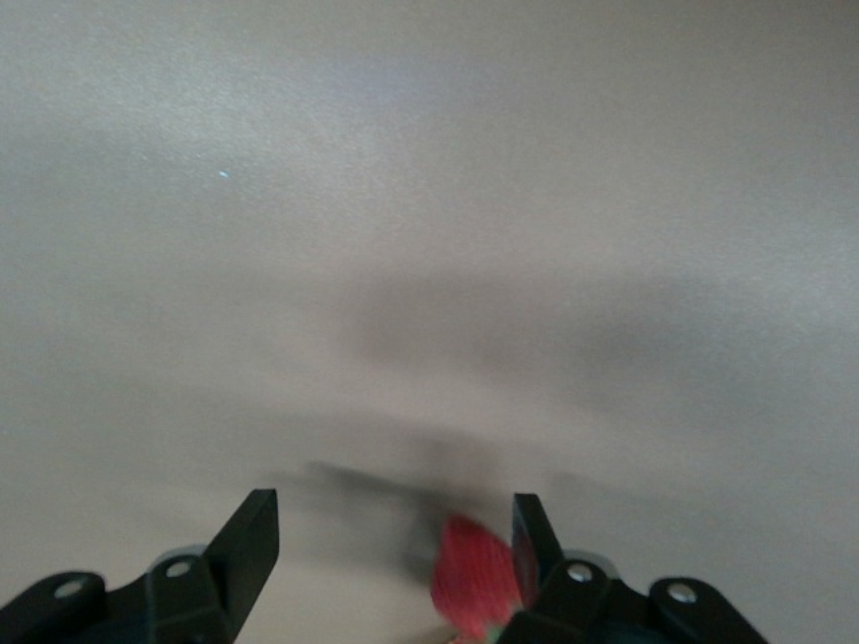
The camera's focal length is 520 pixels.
Compute the up-down displacement of the red strawberry from the gripper's pointing axis in the gripper's own frame.
Options: 3 cm down | 3 cm up
Answer: 3 cm down
Relative to the hand, does the red strawberry fall on the left or right?
Options: right | left
Answer: right
